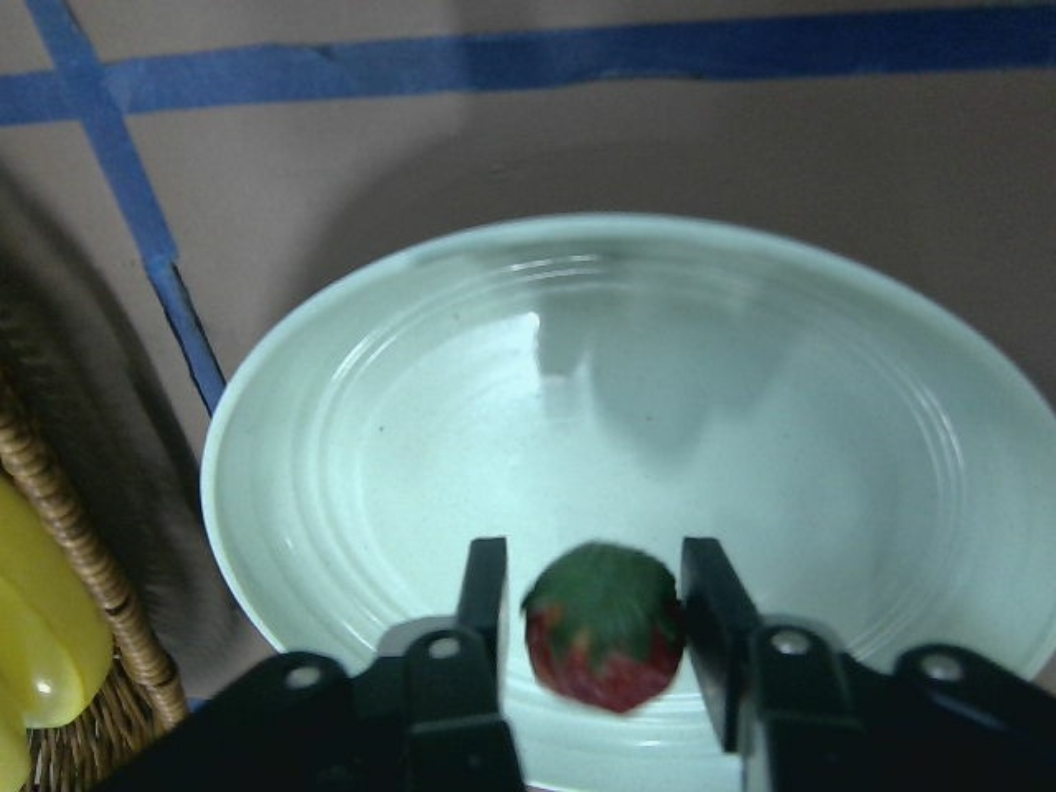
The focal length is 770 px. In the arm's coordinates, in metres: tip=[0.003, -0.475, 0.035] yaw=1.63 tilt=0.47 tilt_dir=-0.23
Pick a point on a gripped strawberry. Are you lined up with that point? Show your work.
Gripped strawberry: pixel (603, 609)
Spot straight below the gripper: (596, 580)
Error right in the image ~ 0.003 m
Error up in the image ~ 0.016 m (measured in the arm's xy plane; from this camera angle, the point appears below the landing spot)
Image right, in the arm's axes = (cos(yaw), sin(yaw)) = (cos(1.63), sin(1.63)) = (-0.059, 0.998)
Image up, in the arm's axes = (-sin(yaw), cos(yaw)) = (-0.998, -0.059)
Move = error right * image right + error up * image up = 0.003 * (-0.059, 0.998) + 0.016 * (-0.998, -0.059) = (-0.016, 0.002) m
Goal = tip + move = (0.003, -0.475) + (-0.016, 0.002) = (-0.013, -0.473) m
Distance to move = sqrt((-0.016)**2 + 0.002**2) = 0.016 m
Lined up (within 0.02 m)? 0.016 < 0.02, so yes
